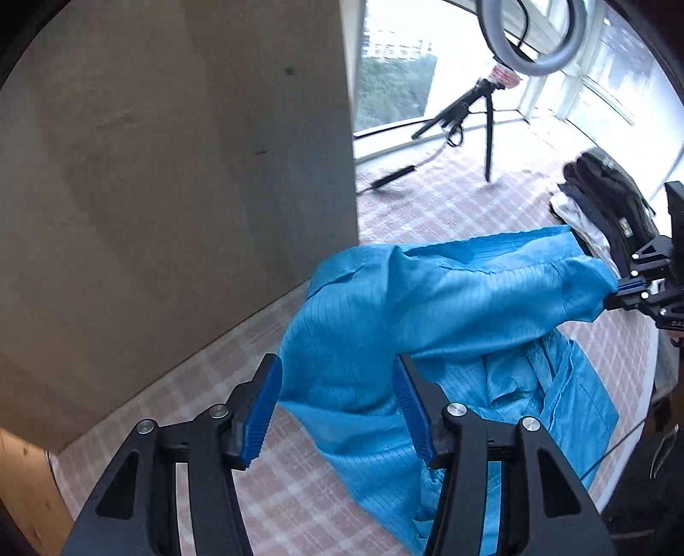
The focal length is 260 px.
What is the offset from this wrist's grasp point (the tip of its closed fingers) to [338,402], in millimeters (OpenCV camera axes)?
(-1, 57, 66)

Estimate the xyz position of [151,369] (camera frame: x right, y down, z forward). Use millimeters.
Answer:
(-206, 89, 224)

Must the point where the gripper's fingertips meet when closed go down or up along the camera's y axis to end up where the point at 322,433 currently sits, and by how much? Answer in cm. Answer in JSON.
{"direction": "down", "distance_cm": 8.0}

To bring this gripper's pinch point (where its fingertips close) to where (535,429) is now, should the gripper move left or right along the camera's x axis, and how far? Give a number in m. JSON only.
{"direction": "right", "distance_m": 0.062}

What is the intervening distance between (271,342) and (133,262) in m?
0.159

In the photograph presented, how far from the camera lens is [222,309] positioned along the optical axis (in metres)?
0.246

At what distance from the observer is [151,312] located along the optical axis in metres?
0.191

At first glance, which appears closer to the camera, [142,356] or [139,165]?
[139,165]

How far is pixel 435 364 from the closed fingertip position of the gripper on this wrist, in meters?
0.121

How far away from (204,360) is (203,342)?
0.78 inches

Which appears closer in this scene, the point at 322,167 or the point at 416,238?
the point at 322,167

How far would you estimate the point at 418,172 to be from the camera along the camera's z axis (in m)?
0.406

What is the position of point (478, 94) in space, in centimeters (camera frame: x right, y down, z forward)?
(22.3, -31.1, 29.3)

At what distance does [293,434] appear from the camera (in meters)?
0.222

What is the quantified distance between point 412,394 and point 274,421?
0.622ft

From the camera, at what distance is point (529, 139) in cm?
57.0

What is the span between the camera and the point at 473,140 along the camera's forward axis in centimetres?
49.3

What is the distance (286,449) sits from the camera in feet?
0.703

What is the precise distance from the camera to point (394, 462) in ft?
0.554

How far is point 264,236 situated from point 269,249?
0.73 inches

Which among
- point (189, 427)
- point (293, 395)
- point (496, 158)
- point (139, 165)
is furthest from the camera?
point (496, 158)

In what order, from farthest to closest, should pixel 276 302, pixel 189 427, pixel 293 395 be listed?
1. pixel 276 302
2. pixel 293 395
3. pixel 189 427

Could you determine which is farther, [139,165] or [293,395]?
[293,395]

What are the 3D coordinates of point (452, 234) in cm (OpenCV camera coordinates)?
(15.8, -7.5, 34.1)

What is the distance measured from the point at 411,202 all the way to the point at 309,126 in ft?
0.753

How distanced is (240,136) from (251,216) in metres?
0.072

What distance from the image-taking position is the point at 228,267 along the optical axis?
0.222 metres
